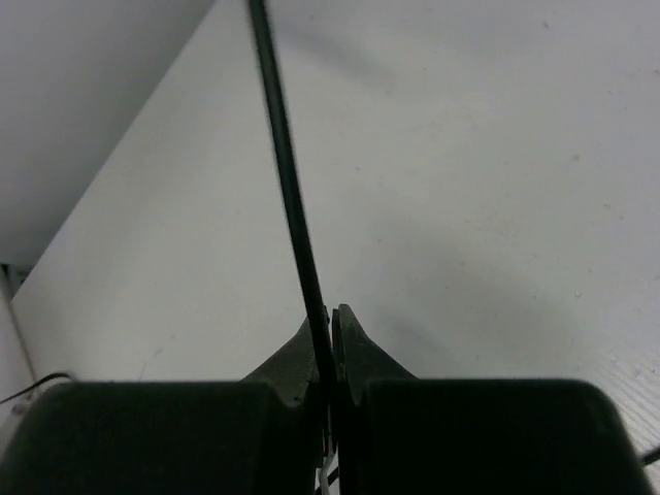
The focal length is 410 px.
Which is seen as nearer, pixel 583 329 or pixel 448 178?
pixel 583 329

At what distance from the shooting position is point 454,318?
0.244 m

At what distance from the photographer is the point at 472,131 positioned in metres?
0.270

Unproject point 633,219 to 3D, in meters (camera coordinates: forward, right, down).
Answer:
(0.213, 0.160, -0.017)

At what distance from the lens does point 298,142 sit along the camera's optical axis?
1.126 feet

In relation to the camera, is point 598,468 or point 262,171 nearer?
point 598,468

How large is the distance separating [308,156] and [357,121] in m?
0.048

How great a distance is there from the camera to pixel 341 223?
301 millimetres

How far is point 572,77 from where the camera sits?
248 millimetres

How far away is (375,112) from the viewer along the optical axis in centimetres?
31.3

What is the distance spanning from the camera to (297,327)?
29.6 cm

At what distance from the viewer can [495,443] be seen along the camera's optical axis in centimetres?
3.0

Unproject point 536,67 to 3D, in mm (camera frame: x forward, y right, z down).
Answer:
(260, 133, -119)

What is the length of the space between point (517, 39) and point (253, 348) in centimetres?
29.0

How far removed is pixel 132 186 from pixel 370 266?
1.014 feet

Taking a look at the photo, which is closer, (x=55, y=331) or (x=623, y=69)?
(x=623, y=69)

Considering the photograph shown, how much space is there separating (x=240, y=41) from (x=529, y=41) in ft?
0.937
